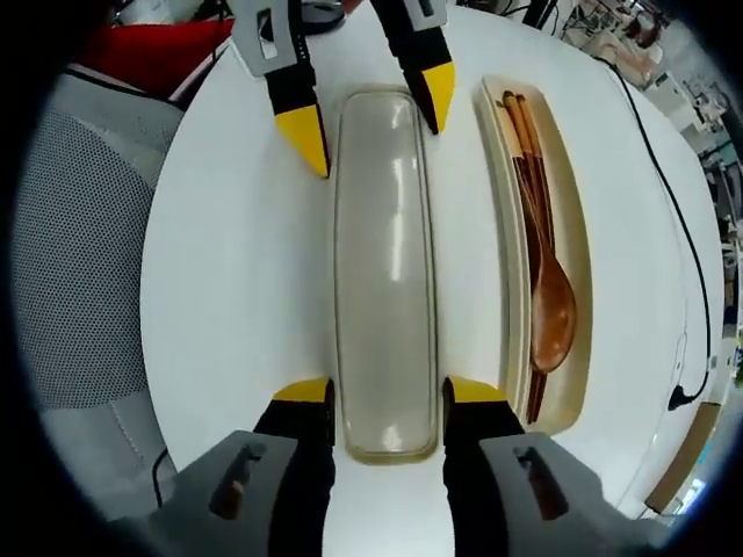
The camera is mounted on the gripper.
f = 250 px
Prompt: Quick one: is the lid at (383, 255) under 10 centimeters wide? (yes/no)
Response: Yes.

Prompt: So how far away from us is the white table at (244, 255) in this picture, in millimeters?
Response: The depth is 128 millimeters.

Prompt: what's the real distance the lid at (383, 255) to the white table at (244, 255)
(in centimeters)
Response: They're about 8.3 centimeters apart.

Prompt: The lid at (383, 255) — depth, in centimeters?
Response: 12.5 centimeters, roughly.

